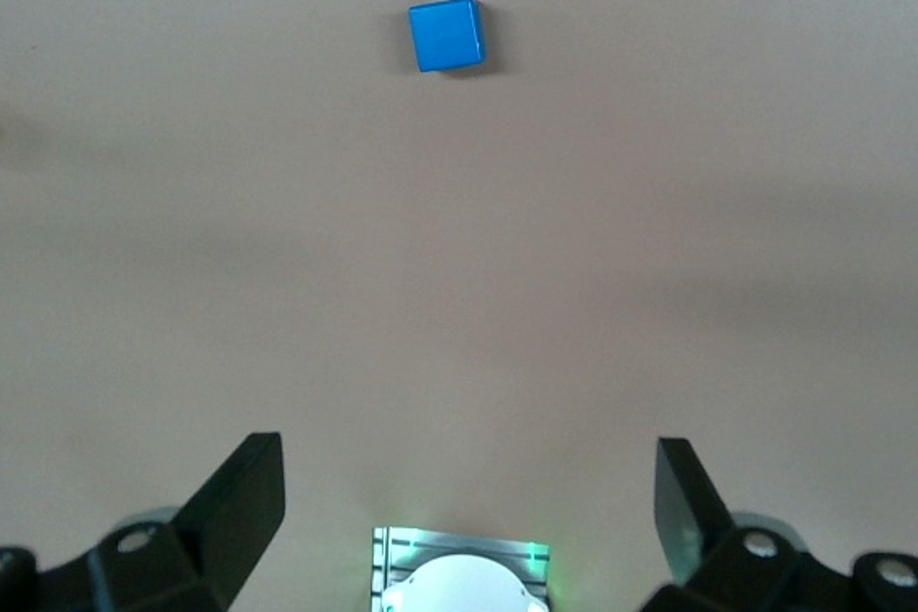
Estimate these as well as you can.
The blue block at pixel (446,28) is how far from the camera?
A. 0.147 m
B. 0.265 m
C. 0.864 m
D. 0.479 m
D
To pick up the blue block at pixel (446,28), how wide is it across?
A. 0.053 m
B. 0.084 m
A
